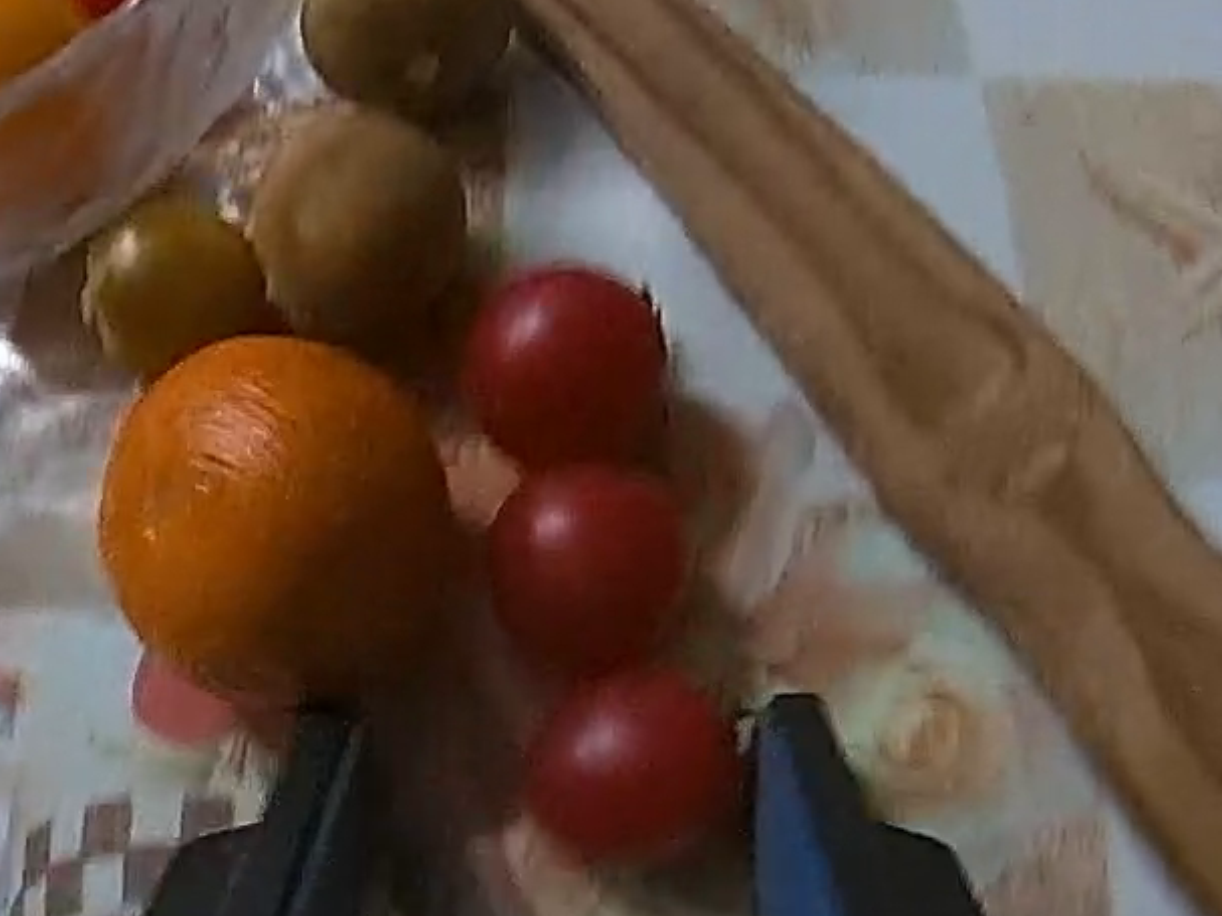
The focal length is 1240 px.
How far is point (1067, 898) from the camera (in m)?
0.117
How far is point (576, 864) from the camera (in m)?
0.123
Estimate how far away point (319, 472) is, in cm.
10.9
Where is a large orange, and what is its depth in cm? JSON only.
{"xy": [276, 542], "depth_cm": 10.8}
